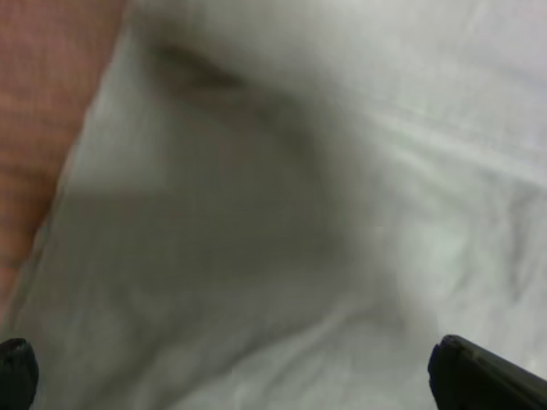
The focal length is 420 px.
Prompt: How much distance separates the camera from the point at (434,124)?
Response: 20.1 centimeters

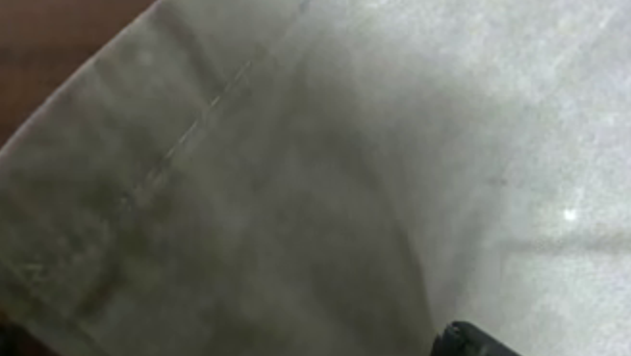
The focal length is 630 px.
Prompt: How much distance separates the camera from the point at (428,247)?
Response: 11.3 centimeters

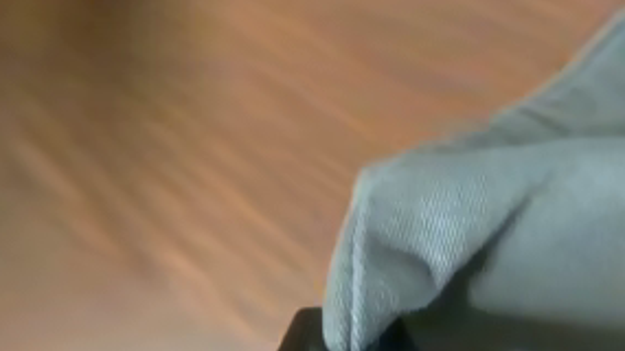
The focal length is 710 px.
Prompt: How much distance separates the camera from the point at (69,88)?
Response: 35.4 centimeters

